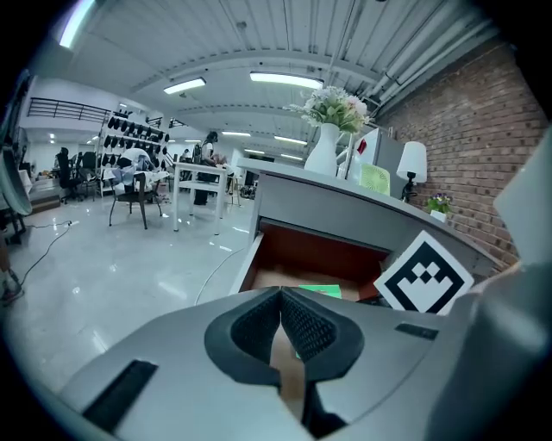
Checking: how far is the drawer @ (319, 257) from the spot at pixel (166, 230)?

about 175 centimeters

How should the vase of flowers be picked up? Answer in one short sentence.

Grip the vase gently around its body and keep it upright so that the flowers don't fall out and it doesn't break.

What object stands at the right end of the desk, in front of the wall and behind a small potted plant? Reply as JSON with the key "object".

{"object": "table lamp"}

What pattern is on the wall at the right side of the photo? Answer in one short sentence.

The wall has a brick pattern.

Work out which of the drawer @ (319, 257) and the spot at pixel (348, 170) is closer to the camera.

the drawer @ (319, 257)

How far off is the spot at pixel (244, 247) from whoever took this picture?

about 144 centimeters

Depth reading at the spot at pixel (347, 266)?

about 28 centimeters

